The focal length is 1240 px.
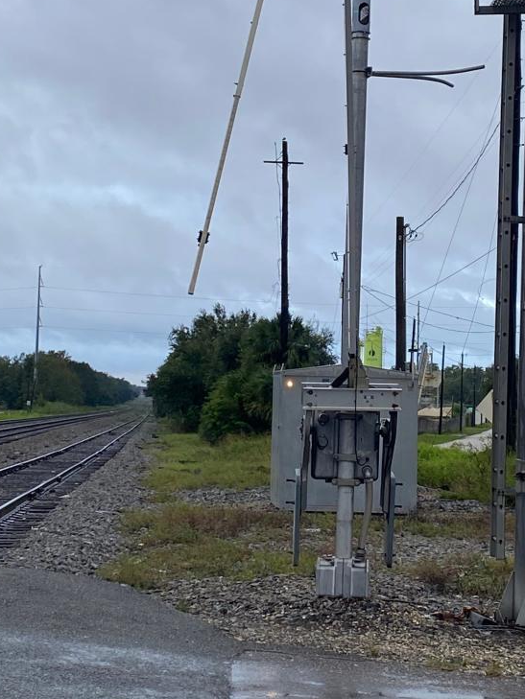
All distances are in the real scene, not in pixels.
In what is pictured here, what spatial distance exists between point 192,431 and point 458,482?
47289 mm

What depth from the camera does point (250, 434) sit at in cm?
4839

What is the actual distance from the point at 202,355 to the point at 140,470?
36.1m

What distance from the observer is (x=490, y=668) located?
8.34 m

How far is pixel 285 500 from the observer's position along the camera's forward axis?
62.4ft

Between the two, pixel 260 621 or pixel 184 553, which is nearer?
pixel 260 621

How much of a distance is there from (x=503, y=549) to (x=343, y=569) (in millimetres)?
1395

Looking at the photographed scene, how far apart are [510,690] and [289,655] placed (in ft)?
5.12

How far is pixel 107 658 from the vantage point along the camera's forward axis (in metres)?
8.11

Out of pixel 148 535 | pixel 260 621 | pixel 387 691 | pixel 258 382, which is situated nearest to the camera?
pixel 387 691

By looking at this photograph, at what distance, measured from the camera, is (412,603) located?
1105 cm

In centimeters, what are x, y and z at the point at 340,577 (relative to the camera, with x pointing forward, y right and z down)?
(1059, 66, 192)

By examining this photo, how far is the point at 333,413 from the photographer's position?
10.4 m

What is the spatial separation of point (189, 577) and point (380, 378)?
7.34m

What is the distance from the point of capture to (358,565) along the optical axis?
10711 millimetres

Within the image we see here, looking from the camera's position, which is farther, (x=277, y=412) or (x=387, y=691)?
(x=277, y=412)

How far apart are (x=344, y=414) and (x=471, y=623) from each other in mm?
1949

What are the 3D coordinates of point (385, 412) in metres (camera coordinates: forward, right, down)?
(10.52, 1.04, 0.53)

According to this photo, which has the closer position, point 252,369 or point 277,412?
point 277,412

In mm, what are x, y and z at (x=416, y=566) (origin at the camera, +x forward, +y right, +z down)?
(13954, 1707, 2403)

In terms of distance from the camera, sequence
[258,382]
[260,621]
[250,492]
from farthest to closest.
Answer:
[258,382] > [250,492] > [260,621]

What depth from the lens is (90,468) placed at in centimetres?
3590

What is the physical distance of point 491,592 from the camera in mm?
12187
